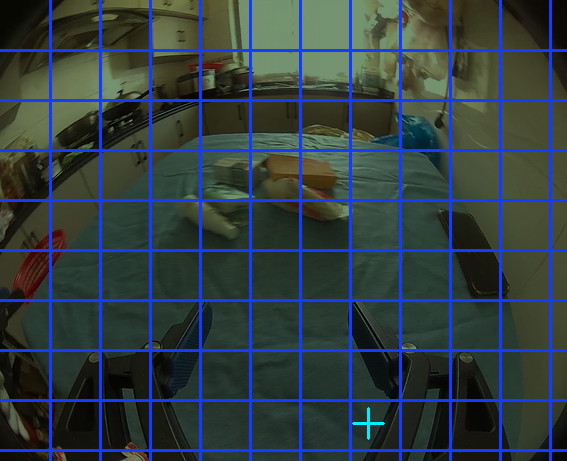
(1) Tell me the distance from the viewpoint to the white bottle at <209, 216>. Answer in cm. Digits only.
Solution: 25.6
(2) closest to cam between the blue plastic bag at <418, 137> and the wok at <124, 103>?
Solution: blue plastic bag
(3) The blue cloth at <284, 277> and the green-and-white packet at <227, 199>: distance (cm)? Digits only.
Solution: 12.3
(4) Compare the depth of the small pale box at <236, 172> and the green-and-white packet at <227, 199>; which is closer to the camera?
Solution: green-and-white packet
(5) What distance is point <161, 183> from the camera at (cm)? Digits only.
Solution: 38.4
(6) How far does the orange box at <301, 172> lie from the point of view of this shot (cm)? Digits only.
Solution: 30.5
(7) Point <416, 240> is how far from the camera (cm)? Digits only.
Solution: 24.2
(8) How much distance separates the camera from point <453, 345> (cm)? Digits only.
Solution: 13.9
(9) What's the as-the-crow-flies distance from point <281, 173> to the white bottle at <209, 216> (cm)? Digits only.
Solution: 11.7
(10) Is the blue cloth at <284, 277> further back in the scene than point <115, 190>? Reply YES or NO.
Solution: NO
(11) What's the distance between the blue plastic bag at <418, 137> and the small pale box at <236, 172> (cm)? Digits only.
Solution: 71.9
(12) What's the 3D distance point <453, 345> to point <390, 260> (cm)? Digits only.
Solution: 12.0
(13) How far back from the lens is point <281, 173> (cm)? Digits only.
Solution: 29.5
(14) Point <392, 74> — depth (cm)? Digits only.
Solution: 82.4
